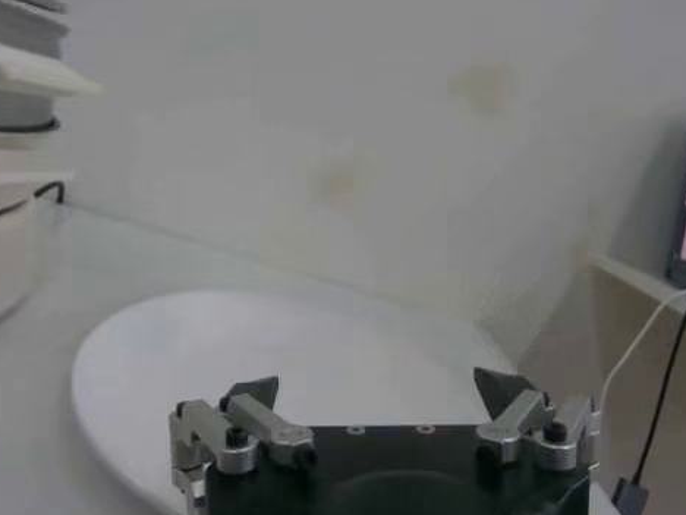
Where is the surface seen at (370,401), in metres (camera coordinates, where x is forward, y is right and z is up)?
(0.411, 0.024, -0.123)

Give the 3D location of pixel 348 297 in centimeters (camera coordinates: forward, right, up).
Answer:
(66.2, 0.8, -5.4)

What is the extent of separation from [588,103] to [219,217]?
538 millimetres

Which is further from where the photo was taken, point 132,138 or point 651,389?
point 651,389

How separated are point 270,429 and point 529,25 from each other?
0.66 metres

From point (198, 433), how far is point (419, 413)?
0.29m

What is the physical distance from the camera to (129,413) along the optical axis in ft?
0.98

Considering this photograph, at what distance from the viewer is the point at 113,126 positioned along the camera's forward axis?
65.1cm

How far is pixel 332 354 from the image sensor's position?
1.541ft

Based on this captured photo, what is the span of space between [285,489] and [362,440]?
32mm

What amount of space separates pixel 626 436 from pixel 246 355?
0.68 meters

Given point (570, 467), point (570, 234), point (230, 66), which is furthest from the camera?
point (570, 234)

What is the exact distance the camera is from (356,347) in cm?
49.8

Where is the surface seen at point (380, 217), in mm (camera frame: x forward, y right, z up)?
(691, 54, 56)

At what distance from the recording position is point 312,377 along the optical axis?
422 mm

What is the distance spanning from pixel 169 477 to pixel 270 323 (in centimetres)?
23.4

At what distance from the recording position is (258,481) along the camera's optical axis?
0.14 m

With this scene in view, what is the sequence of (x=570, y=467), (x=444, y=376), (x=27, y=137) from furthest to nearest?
(x=444, y=376) > (x=27, y=137) > (x=570, y=467)

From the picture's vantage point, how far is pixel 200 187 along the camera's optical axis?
67.1cm

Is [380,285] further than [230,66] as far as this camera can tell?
Yes

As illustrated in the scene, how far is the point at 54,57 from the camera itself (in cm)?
34.2

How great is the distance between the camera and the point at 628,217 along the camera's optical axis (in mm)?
706

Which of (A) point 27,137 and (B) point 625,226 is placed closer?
(A) point 27,137
